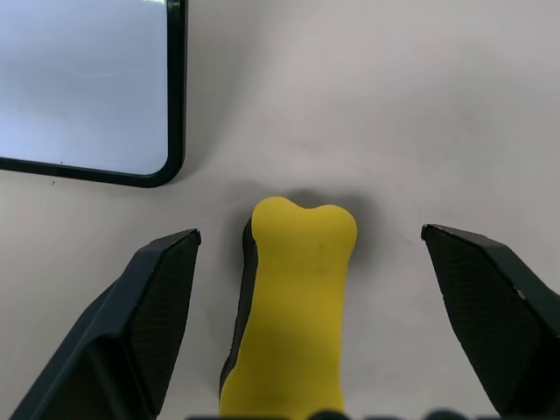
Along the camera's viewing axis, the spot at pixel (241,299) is 0.114 meters out.
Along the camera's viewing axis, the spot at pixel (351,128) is 0.128 meters out.
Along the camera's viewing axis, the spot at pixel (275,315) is 0.098 meters out.
